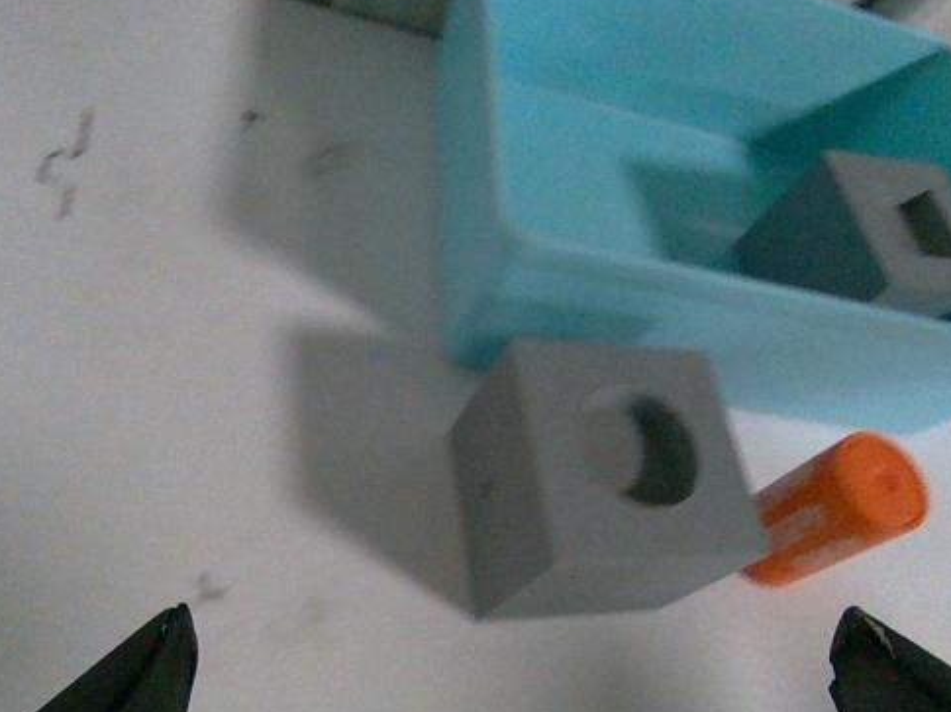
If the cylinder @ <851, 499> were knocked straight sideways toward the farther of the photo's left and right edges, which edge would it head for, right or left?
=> left
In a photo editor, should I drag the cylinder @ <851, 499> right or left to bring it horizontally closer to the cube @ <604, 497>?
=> left
